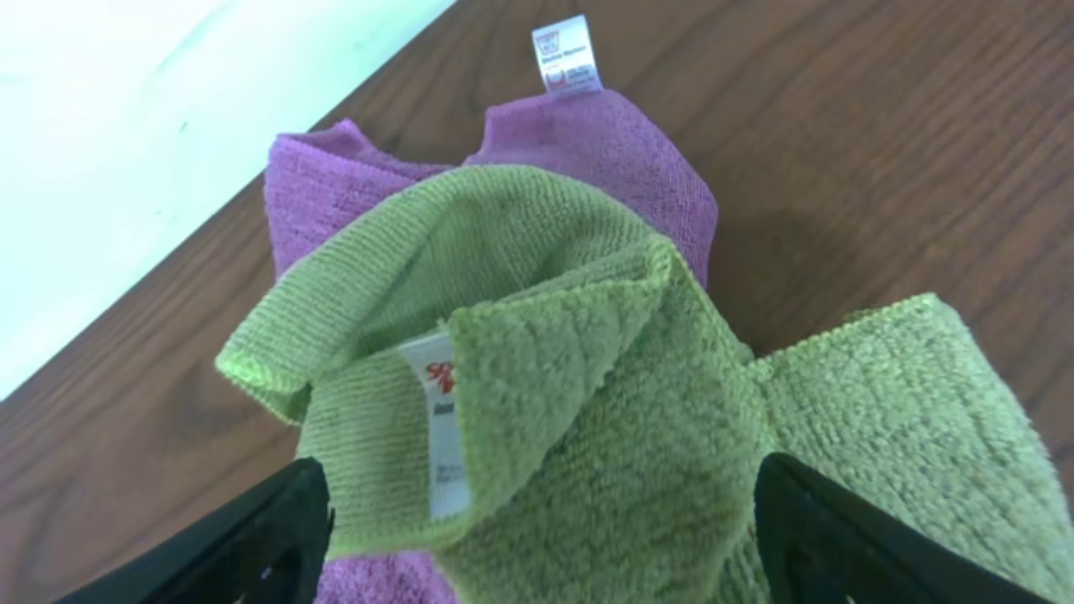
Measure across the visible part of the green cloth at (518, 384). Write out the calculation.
Physical size: about 16.9 cm
Opposite edges: (240, 386), (1001, 381)
Size in pixels = sqrt((1001 - 240)^2 + (386 - 381)^2) = 761 px
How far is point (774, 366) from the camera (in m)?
0.121
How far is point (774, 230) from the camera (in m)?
0.191
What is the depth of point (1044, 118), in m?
0.179
